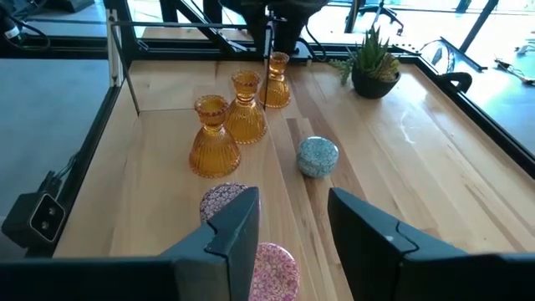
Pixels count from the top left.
Question: quick check: the pale blue holder seen at (318, 154) left or right of the tool tip
Answer: Pretty sure it's right.

Question: need to line up on the pink patterned holder seen at (276, 275), how much each way
Answer: Slide 0.8 cm left and 12.7 cm down.

Question: How far away from the viewer does the pink patterned holder seen at (276, 275) sit?
Answer: It's 23.2 cm away.

Question: how far in front of the tool tip is the pale blue holder seen at (318, 154), along the approach
Answer: Still 28.0 cm.

